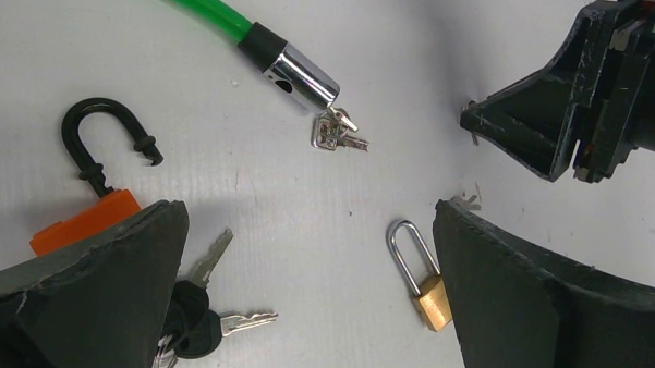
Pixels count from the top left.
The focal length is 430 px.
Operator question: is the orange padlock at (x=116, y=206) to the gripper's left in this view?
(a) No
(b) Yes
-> b
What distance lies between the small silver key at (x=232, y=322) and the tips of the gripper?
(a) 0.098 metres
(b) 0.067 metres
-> a
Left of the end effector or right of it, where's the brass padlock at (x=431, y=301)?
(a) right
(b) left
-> a
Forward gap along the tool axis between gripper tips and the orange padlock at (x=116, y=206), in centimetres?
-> 1.5 centimetres.
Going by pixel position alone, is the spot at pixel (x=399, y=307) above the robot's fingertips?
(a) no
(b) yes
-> a
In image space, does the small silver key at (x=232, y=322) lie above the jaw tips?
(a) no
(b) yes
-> a
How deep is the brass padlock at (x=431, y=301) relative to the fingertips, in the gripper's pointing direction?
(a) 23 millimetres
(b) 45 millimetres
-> a
